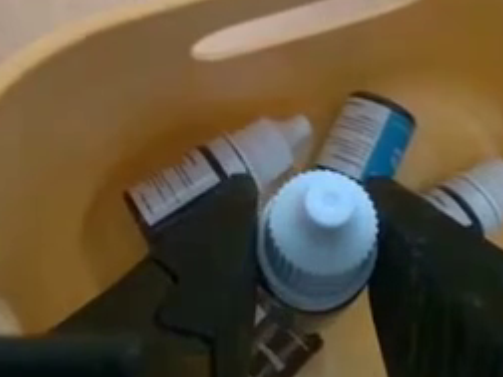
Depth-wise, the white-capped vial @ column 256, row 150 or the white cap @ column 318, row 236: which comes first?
white cap

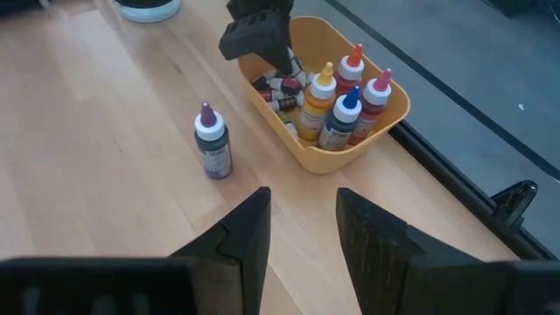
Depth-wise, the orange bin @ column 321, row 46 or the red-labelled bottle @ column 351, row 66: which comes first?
red-labelled bottle

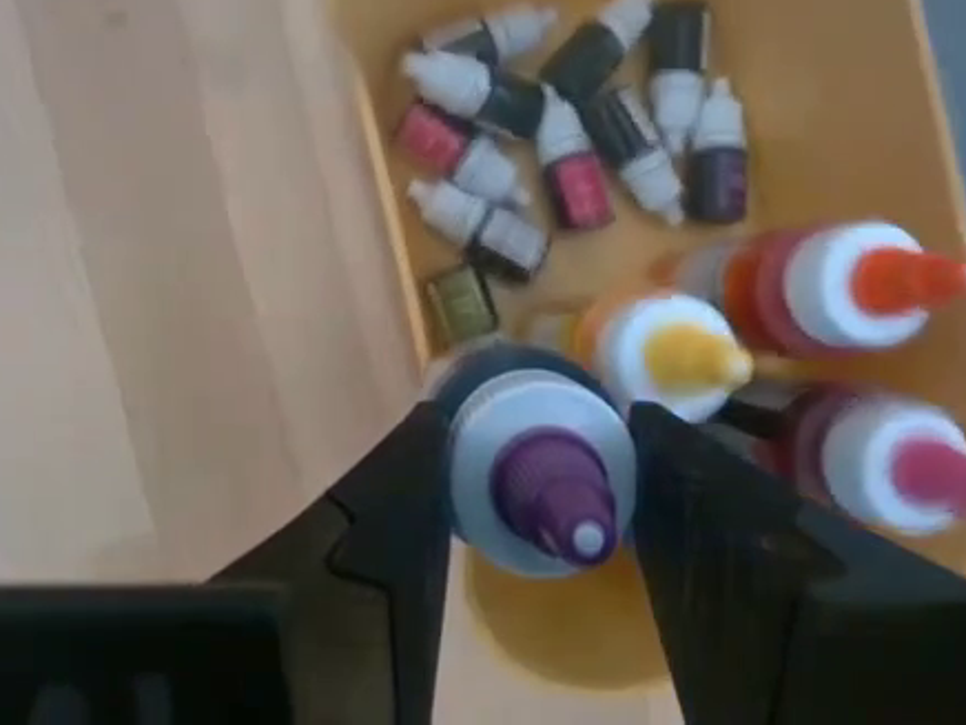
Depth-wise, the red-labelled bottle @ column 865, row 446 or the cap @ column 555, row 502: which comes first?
cap

